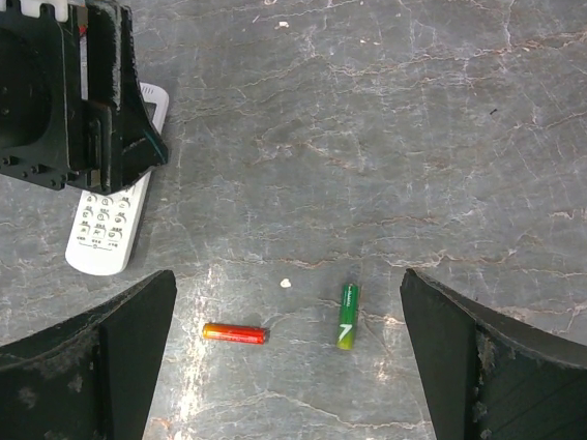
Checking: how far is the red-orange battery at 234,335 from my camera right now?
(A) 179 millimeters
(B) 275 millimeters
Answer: (B)
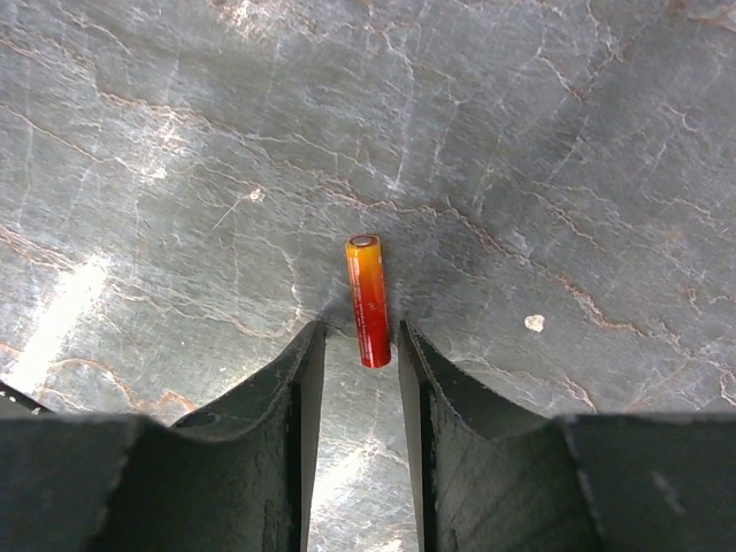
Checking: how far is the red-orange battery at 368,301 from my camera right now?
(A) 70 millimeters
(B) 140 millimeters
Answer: (B)
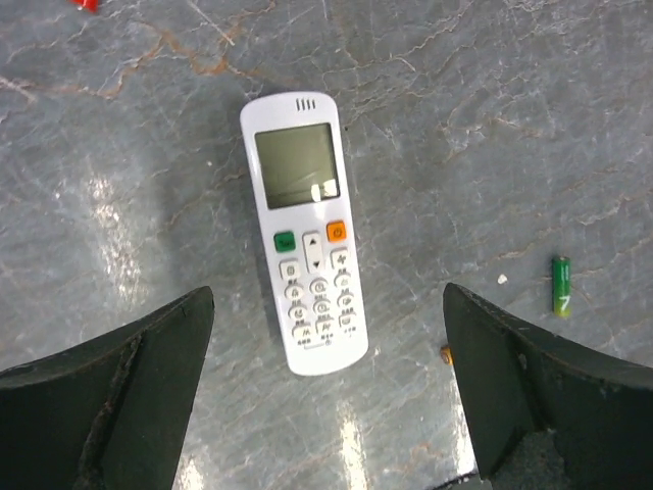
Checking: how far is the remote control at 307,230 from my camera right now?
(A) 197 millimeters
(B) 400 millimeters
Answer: (A)
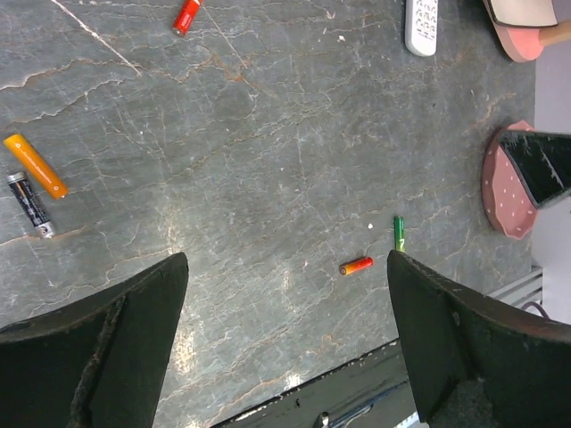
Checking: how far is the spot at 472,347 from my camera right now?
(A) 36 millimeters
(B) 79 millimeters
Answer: (B)
